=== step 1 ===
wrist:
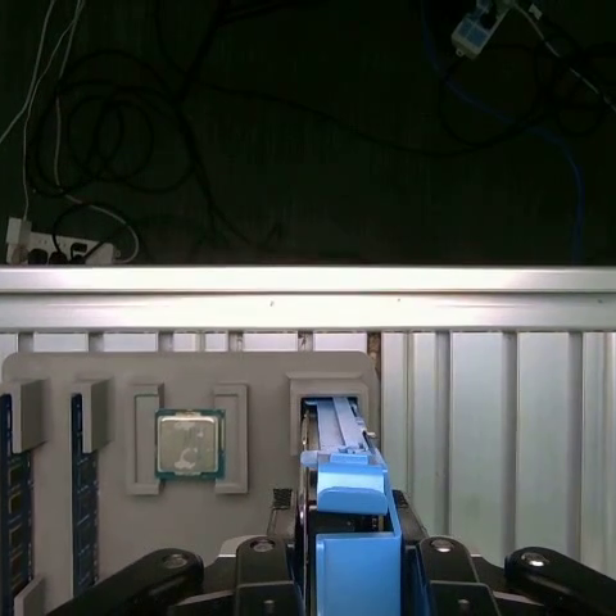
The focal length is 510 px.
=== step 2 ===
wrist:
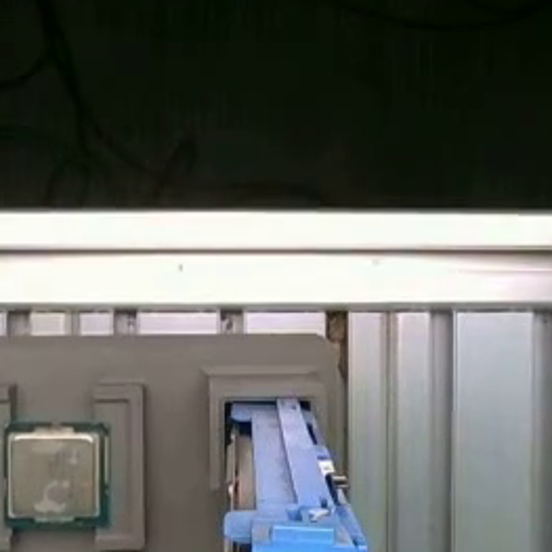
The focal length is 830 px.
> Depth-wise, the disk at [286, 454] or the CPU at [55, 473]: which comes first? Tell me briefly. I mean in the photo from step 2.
Should be the disk.
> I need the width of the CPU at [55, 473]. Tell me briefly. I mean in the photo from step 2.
That'd be about 0.036m.
